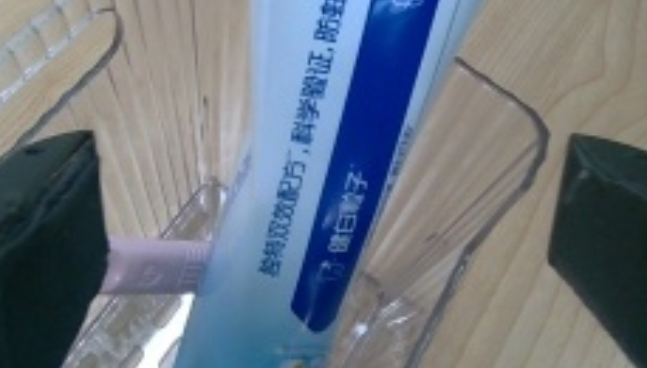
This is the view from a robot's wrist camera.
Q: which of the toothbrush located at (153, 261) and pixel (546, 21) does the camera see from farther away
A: pixel (546, 21)
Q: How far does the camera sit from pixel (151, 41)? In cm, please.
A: 16.7 cm
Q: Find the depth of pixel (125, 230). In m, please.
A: 0.210 m
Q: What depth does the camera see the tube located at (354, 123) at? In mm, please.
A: 95 mm
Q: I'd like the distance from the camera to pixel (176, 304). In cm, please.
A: 20.1 cm
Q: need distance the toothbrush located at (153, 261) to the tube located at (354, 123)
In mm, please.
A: 46 mm
